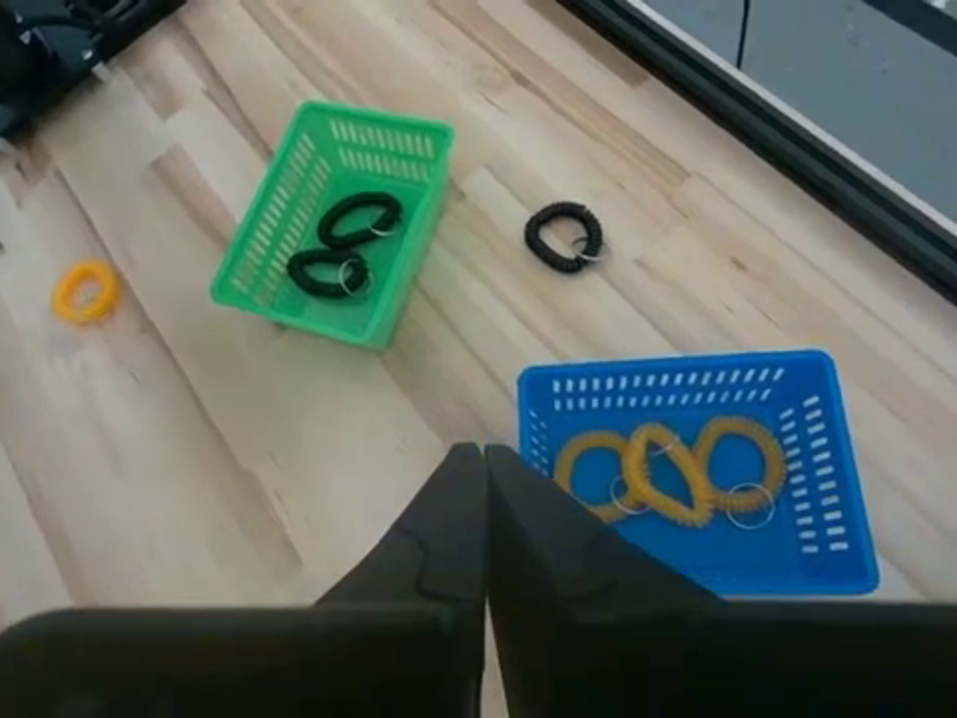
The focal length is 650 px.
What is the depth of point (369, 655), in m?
0.035
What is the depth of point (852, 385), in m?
0.362
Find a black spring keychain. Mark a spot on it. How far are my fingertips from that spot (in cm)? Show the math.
Where the fingertips would meet: at (483, 472), depth ≈ 10.9 cm
Black spring keychain: at (567, 210), depth ≈ 42.6 cm
Forward = object depth − fingertip depth = 42.6 − 10.9 = 31.7 cm
Right of the fingertips ≈ 8.6 cm
Down from the fingertips ≈ -11.9 cm
Straight-line distance = √(forward² + right² + down²) = √(31.7² + 8.6² + (-11.9)²) = 34.9 cm
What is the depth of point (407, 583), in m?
0.061
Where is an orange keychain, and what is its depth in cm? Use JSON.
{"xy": [92, 272], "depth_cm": 49.5}
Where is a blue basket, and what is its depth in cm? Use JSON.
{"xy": [806, 557], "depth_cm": 32.8}
